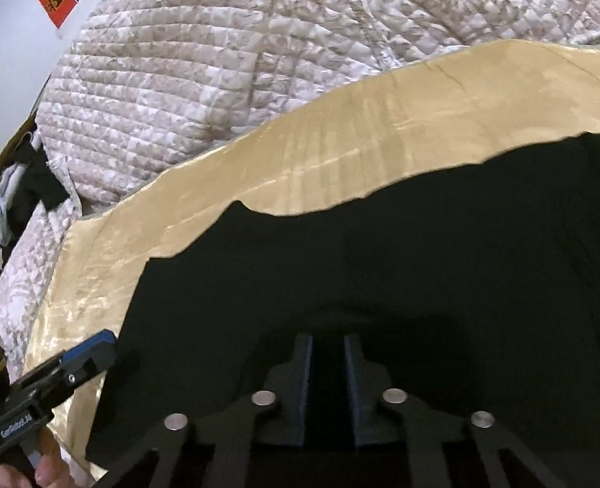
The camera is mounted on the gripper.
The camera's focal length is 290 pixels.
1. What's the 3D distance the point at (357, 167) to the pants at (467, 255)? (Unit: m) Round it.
0.12
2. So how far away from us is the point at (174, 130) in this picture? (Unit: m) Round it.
0.46
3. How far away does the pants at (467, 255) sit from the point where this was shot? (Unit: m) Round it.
0.11
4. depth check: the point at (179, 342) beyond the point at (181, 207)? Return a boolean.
False
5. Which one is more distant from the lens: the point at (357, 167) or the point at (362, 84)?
point at (362, 84)
